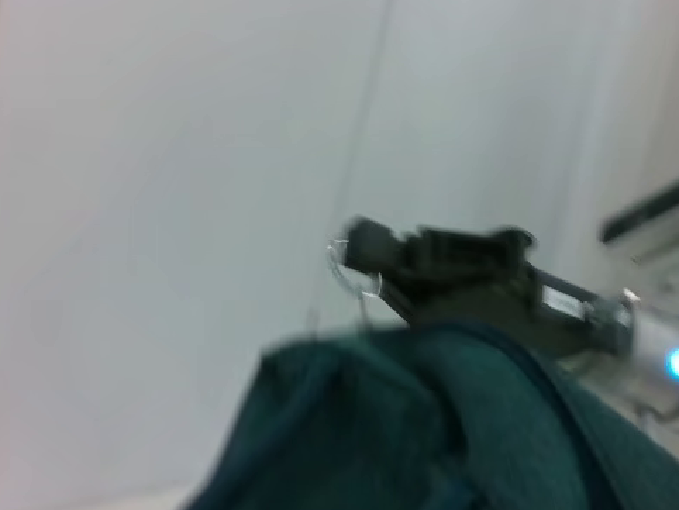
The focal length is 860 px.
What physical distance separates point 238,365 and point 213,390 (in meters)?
0.032

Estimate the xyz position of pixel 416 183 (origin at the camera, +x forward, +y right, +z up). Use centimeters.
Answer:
(87.8, 7.9, 7.3)

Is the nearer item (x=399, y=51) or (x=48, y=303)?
(x=48, y=303)

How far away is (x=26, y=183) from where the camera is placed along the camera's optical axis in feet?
1.593

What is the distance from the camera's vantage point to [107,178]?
0.534 m

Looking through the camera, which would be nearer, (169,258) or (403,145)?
(169,258)

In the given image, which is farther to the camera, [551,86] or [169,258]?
[551,86]

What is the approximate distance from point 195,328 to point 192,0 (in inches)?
9.25

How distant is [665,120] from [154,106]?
3.784 ft

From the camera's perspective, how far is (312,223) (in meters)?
0.738

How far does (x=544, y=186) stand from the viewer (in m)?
1.203

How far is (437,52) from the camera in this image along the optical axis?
837 mm

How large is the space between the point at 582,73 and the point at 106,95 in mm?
849

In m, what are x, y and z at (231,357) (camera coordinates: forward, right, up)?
(0.691, -0.087, -0.082)

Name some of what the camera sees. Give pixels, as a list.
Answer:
- ring (345, 268)

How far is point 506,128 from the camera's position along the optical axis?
40.59 inches

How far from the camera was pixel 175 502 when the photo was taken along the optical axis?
61.8 cm

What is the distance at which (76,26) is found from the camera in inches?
19.11
